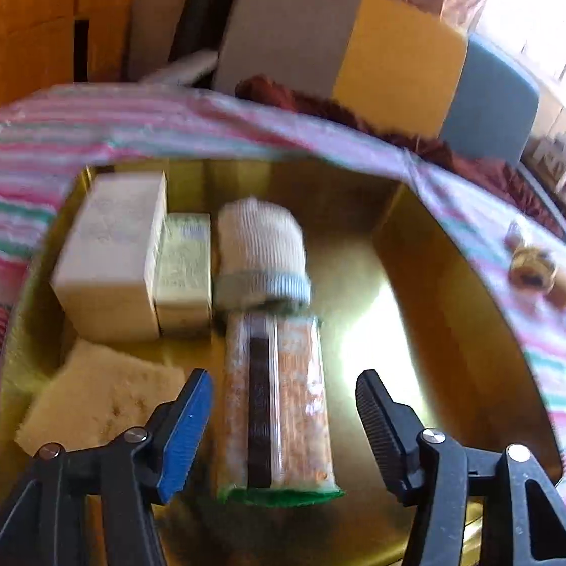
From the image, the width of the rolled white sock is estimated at 2 inches.
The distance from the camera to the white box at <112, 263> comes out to 5 inches.
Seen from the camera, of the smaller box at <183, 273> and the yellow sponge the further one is the smaller box.
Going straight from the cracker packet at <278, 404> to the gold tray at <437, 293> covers 7 inches.
